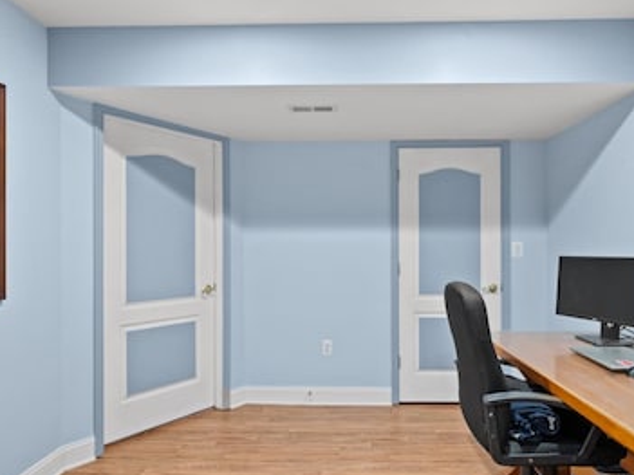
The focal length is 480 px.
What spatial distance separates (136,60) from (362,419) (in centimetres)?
274

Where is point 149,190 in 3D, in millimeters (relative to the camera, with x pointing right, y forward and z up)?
(-1130, 3289, 313)

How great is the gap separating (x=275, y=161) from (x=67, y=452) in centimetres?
240

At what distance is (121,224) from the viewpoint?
3.10 m

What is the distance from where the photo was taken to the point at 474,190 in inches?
149

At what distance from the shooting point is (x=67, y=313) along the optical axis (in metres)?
2.75

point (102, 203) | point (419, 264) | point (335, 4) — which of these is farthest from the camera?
point (419, 264)

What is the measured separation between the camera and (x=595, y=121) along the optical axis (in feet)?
9.86

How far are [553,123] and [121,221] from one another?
2.94m

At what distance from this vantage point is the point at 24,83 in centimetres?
251

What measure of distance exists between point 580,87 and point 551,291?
169 cm

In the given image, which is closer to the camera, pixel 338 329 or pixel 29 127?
pixel 29 127

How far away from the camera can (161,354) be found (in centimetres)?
335

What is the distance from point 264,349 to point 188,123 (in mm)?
1810

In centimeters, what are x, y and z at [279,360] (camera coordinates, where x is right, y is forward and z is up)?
(-30, 383, -99)

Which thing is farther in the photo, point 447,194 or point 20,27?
point 447,194

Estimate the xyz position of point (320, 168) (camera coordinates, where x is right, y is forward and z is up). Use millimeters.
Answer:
(35, 3836, 543)

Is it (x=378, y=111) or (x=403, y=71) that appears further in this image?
(x=378, y=111)

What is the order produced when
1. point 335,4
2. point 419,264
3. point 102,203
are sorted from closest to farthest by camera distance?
1. point 335,4
2. point 102,203
3. point 419,264

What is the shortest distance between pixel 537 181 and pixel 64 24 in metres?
3.36

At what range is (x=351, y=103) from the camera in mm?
2862

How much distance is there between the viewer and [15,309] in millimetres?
2381

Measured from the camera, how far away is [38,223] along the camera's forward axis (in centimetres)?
258
